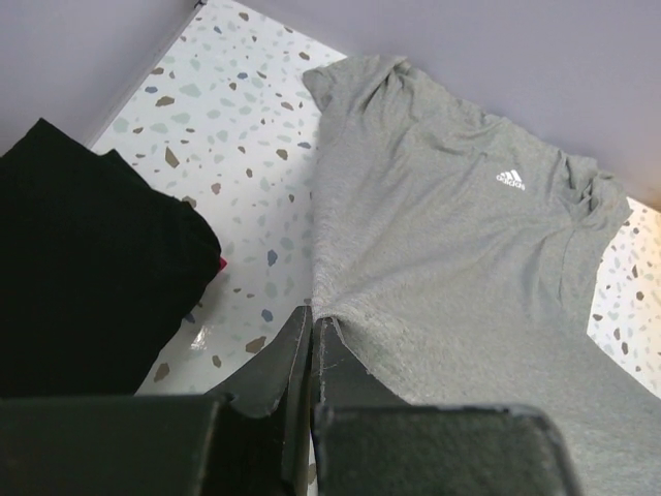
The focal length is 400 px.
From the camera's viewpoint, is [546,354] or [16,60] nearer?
[16,60]

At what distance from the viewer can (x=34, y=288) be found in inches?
13.24

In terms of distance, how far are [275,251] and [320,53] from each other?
372mm

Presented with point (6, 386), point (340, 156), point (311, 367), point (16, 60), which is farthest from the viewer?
point (340, 156)

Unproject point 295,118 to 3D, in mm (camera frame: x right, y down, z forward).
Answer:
(-62, -199, 600)

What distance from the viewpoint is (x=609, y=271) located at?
2.208ft

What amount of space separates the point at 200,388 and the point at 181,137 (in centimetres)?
32.0

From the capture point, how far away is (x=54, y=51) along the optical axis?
0.41m

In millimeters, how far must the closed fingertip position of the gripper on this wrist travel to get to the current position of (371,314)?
321

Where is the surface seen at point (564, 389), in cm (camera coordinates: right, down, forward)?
(28.9, 17.5, 50.7)

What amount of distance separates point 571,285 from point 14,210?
718 mm

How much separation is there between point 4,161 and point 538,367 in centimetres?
63.5

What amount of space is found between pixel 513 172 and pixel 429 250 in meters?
0.27

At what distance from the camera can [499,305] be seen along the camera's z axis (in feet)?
1.78

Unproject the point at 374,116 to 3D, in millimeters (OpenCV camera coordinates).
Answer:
(60, -217, 645)

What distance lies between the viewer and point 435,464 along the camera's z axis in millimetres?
30

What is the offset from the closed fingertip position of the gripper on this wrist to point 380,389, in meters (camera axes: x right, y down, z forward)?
(0.017, 0.003, -0.069)

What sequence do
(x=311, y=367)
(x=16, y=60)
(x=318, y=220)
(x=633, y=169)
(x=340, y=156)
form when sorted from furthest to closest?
(x=633, y=169)
(x=340, y=156)
(x=318, y=220)
(x=16, y=60)
(x=311, y=367)

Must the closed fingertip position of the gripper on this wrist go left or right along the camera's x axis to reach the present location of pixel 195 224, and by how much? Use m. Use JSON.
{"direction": "left", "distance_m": 0.127}

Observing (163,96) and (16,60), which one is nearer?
(16,60)

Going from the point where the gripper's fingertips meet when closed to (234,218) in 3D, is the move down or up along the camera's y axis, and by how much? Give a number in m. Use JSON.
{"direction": "up", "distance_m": 0.066}

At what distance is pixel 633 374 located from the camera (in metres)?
0.60

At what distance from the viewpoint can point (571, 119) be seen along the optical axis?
27.75 inches

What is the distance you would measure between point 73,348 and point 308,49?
22.10 inches

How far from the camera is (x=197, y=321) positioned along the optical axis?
447 mm

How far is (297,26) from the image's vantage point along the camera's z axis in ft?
2.22

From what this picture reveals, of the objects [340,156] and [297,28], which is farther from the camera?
[297,28]
